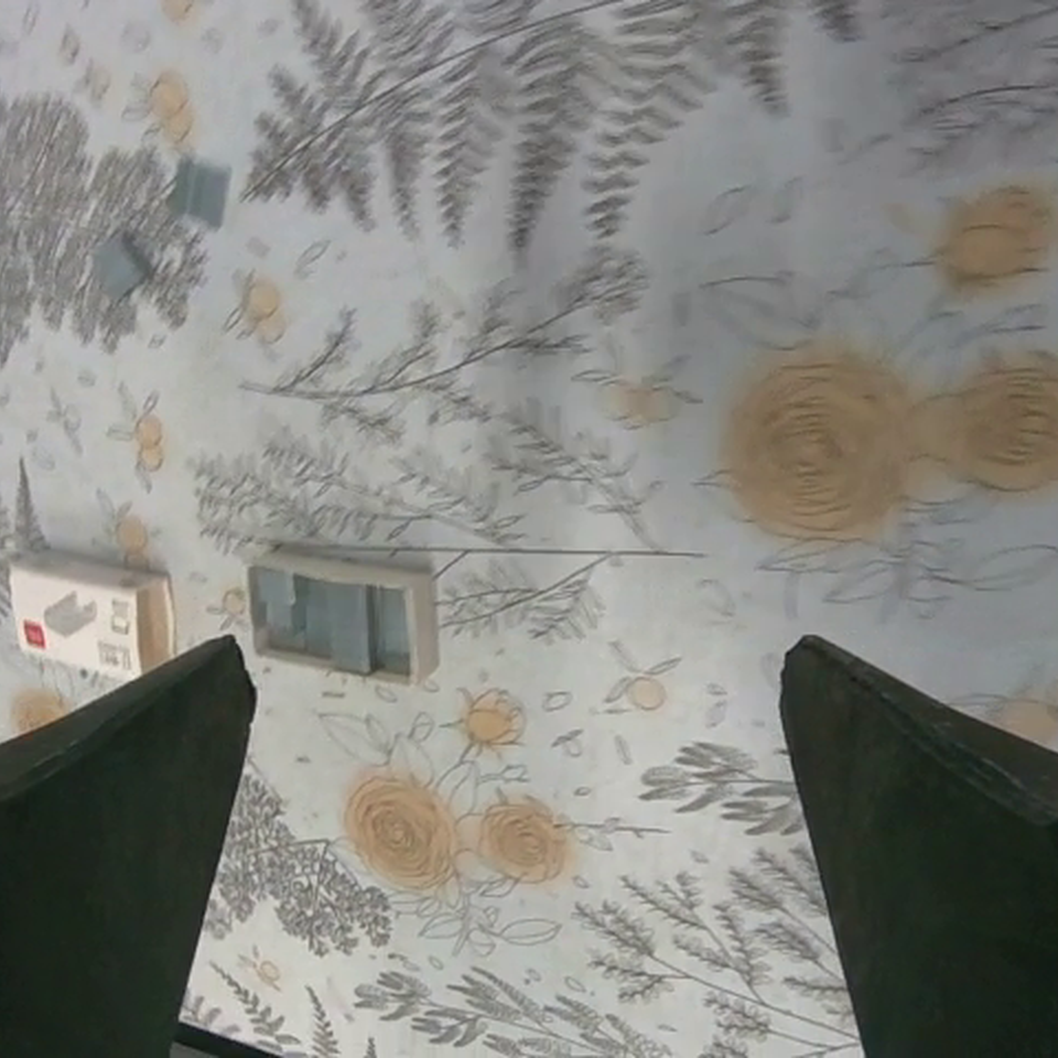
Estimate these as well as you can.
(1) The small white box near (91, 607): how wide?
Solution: Around 3.4 centimeters.
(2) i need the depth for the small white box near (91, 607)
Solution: Around 30.0 centimeters.
